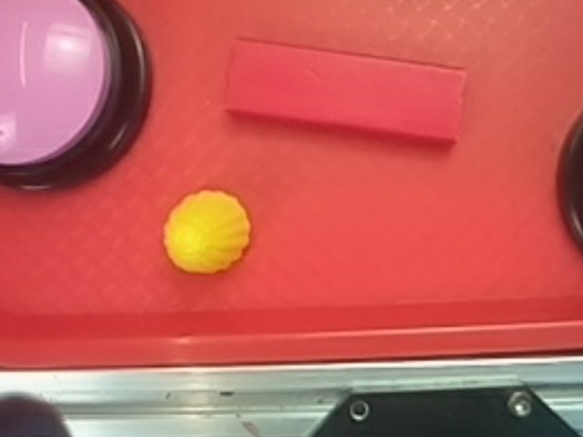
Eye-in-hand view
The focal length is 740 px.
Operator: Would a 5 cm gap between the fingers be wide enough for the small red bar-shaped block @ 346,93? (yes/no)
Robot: Yes.
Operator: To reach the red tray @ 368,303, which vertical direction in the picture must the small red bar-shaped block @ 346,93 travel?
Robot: Down.
